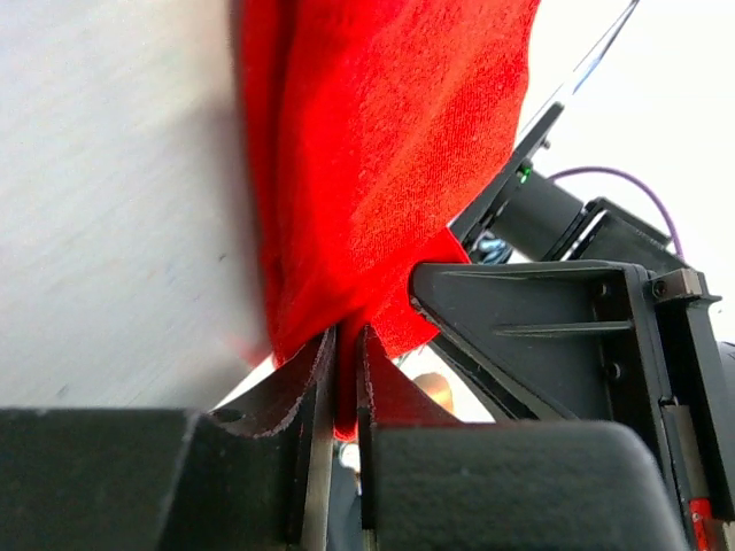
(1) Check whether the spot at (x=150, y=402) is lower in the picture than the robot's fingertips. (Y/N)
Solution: Y
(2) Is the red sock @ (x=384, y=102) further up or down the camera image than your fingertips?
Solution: up
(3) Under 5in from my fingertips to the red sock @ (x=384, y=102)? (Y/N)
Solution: Y
